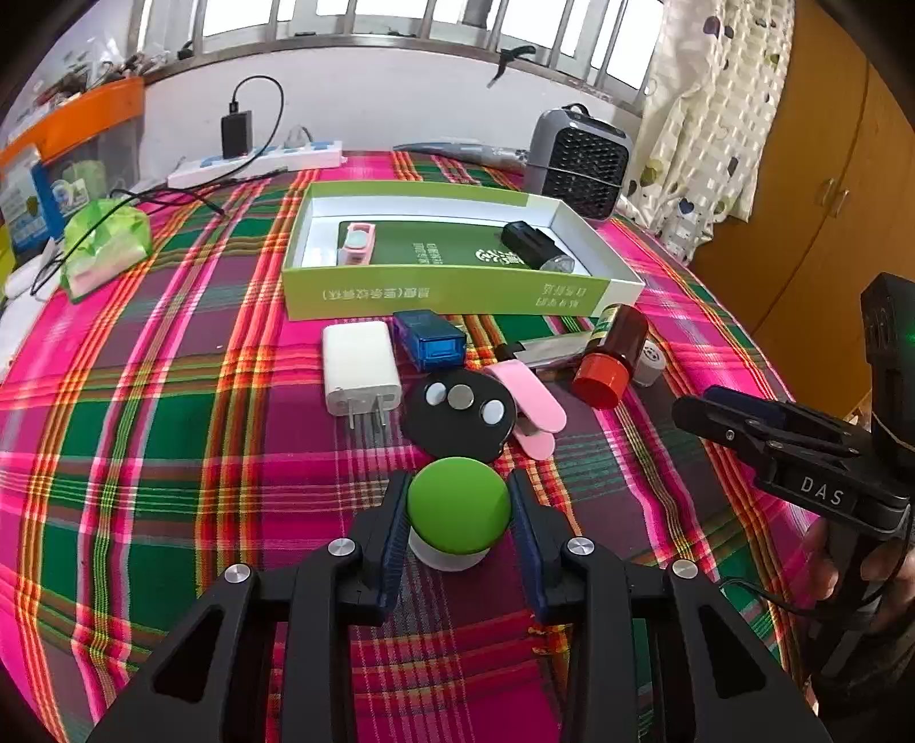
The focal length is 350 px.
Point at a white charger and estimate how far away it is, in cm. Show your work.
Position in the image: (360, 367)
Edge pixels: (323, 377), (397, 371)
Span in pixels = √((397 - 323)² + (377 - 371)²) = 74 px
Physical span ≈ 3.2 cm
Depth = focal length · physical span / span in pixels = 350 · 3.2 / 74 = 15.1 cm
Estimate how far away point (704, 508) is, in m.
0.15
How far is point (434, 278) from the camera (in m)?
0.18
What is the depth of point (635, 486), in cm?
15.4
